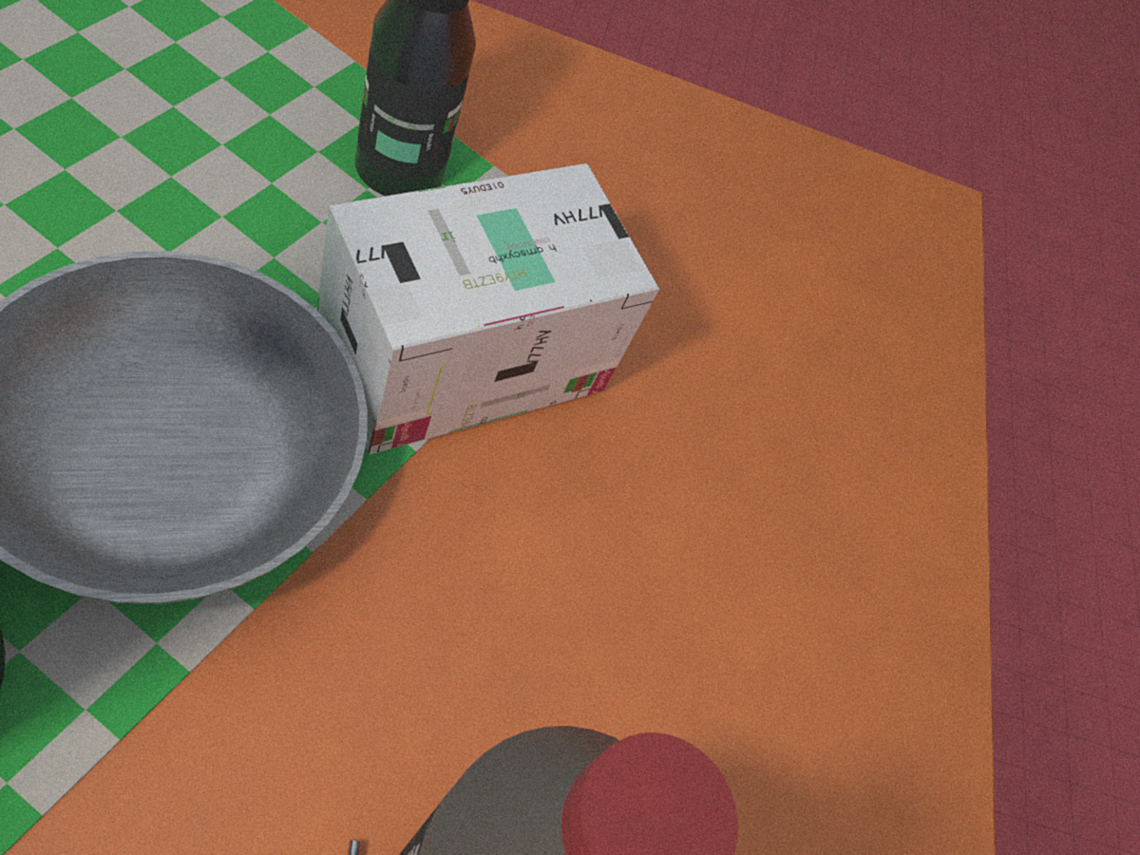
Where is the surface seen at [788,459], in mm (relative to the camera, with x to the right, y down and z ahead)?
(102, 15, 492)

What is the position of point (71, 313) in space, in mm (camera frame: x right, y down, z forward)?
(-191, -44, 407)

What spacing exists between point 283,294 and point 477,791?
24.7 cm

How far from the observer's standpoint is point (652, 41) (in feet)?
5.51

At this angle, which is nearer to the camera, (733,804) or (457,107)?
(733,804)

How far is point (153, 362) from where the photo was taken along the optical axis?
423 millimetres

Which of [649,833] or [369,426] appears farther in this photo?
[369,426]

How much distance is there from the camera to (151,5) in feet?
1.73

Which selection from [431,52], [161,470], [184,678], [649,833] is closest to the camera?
[649,833]

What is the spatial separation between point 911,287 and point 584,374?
0.722 feet

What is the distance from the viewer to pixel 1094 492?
4.734 feet

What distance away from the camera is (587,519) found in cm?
44.8

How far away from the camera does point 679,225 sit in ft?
1.80

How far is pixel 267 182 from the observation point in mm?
490

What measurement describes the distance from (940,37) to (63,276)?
6.064 feet

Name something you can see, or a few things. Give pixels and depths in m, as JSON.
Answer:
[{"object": "bowl", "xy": [169, 427], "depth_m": 0.412}]

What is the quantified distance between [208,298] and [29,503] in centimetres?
10.4

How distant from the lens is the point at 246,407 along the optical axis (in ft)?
1.39
